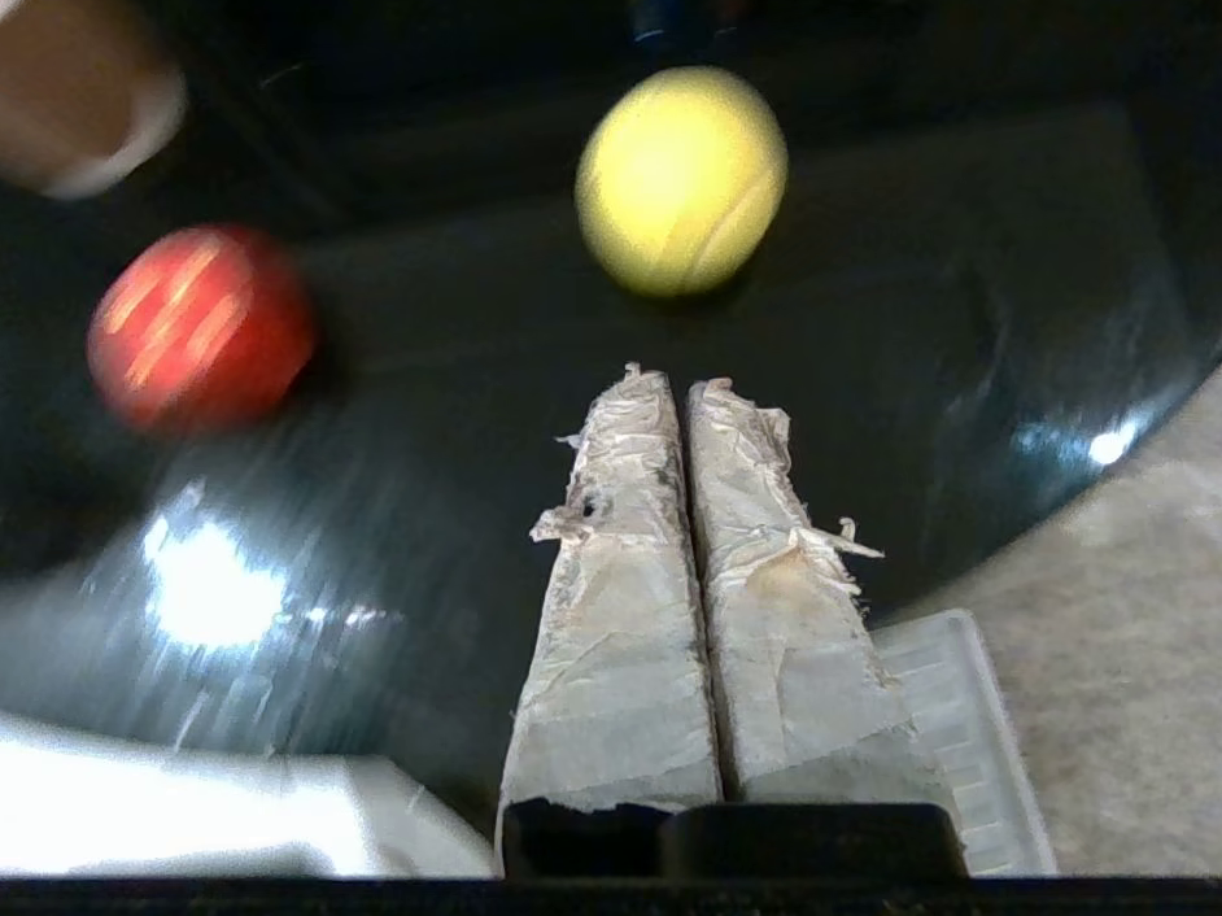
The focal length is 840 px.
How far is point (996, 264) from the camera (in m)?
0.323
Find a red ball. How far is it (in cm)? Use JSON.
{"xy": [199, 326], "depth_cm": 28.4}
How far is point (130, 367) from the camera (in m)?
0.284
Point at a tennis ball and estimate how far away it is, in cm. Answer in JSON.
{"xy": [679, 179], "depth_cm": 27.2}
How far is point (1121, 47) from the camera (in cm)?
33.5
